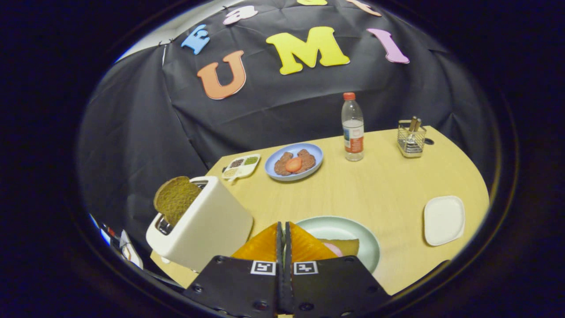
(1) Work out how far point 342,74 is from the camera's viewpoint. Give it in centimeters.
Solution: 53.5 centimeters
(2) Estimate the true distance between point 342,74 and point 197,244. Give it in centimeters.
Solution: 85.8 centimeters
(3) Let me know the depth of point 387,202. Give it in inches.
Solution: 9.9 inches
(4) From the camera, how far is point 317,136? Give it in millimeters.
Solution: 758 millimeters
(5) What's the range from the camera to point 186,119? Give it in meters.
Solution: 0.761 meters
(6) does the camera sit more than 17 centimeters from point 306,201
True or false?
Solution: True
